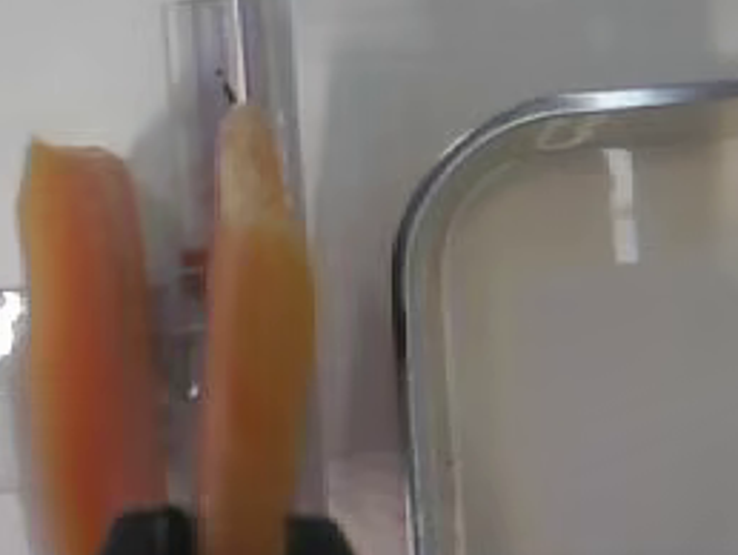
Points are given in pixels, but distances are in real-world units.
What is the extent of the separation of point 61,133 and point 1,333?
0.130 feet

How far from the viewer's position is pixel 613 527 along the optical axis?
27.1 cm

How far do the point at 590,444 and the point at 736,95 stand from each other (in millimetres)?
70

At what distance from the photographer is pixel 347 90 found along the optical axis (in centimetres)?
25.6

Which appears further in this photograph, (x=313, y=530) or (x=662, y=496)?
(x=662, y=496)

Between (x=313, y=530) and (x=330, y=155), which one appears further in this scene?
(x=330, y=155)

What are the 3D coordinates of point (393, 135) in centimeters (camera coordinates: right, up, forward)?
(0.4, 2.6, 25.8)

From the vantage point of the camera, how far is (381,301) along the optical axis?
0.860ft

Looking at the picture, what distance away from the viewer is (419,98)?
25.7 centimetres

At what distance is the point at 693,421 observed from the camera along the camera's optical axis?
269 millimetres

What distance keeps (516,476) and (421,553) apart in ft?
0.077

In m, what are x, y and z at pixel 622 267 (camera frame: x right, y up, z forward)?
(0.046, 0.002, 0.264)

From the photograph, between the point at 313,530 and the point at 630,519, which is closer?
the point at 313,530

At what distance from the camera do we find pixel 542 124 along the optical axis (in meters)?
0.241

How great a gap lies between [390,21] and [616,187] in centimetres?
5.1

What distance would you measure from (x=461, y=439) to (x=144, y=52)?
9.3cm

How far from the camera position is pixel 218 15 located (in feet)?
0.828

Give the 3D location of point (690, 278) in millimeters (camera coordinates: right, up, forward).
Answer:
(58, 0, 265)

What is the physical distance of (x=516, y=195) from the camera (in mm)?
261

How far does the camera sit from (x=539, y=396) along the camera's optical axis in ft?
0.874

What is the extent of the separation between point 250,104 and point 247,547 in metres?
0.166
